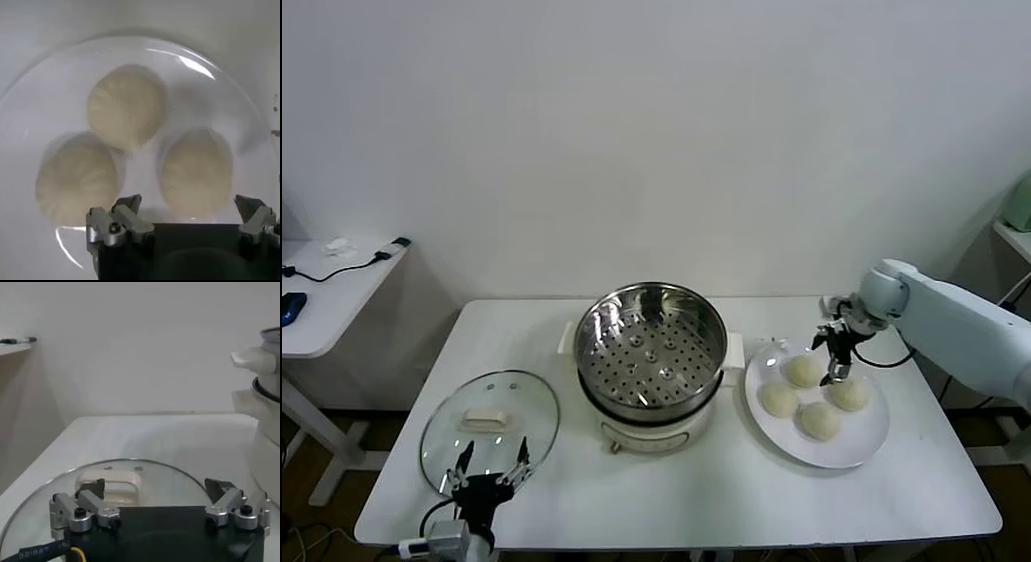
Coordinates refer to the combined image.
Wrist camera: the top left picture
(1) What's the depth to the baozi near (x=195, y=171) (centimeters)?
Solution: 26
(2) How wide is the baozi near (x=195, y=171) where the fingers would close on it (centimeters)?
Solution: 8
